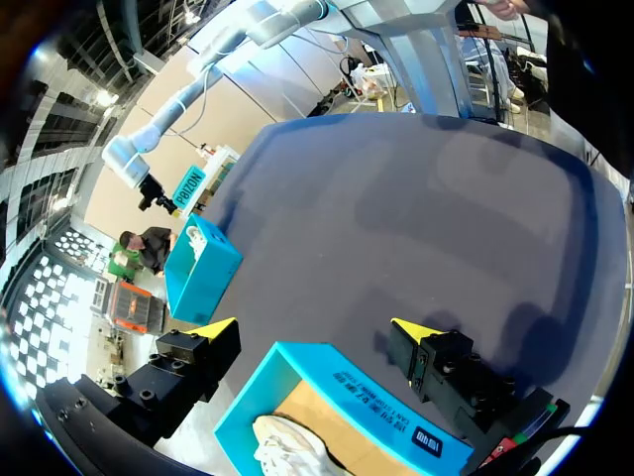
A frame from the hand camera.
**Find the difference in distance from the camera, pixel (210,147) versus pixel (325,292).
a) 4412 mm
b) 2606 mm
c) 1540 mm**
c

**Between pixel (222,236) and pixel (354,67), what's the distance?
a) 2821 mm
b) 5748 mm**
a

**At what distance from the camera does pixel (222,236) appear?
a) 346 mm
b) 754 mm**
b

**Which is further off, pixel (265,196) or pixel (354,67)?
a) pixel (354,67)
b) pixel (265,196)**
a

